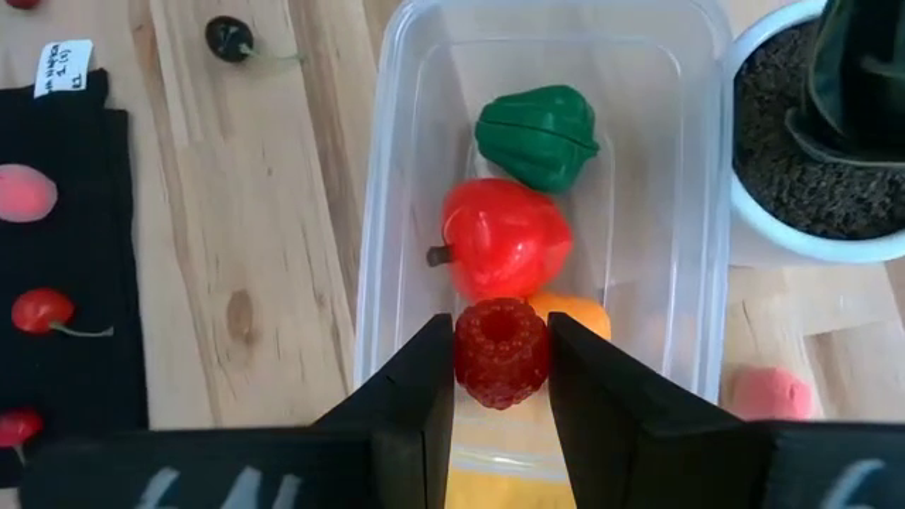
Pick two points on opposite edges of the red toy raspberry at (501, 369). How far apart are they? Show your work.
Real span ≈ 2.4 cm
Edges: (501, 299), (501, 409)
Span in pixels = 409 − 299 = 110 px
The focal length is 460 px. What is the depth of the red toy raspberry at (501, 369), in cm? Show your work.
Distance = focal length × real span / span in pixels = 460 × 2.4 / 110 = 10.0 cm
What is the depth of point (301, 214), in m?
0.261
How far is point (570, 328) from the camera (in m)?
0.096
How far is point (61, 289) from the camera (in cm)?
26.9
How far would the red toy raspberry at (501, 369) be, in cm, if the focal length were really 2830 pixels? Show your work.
Distance = focal length × real span / span in pixels = 2830 × 2.4 / 110 = 61.7 cm
